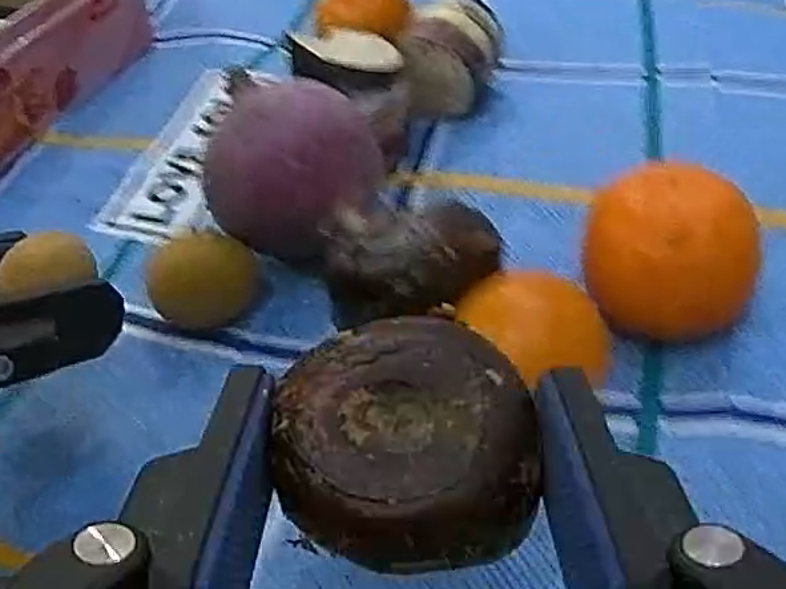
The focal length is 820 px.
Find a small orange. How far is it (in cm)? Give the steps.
Location: (541, 321)
Edges: (489, 277), (603, 380)
Span in the image = √((603 − 489)² + (380 − 277)²) = 154 px
True span ≈ 3.4 cm
Depth = focal length × true span / span in the image = 820 × 3.4 / 154 = 18.1 cm
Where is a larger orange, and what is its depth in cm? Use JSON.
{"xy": [668, 237], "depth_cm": 18.3}
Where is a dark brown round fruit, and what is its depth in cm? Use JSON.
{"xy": [402, 428], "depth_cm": 10.6}
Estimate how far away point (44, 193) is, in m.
0.271
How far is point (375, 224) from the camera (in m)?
0.187
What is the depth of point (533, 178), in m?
0.255
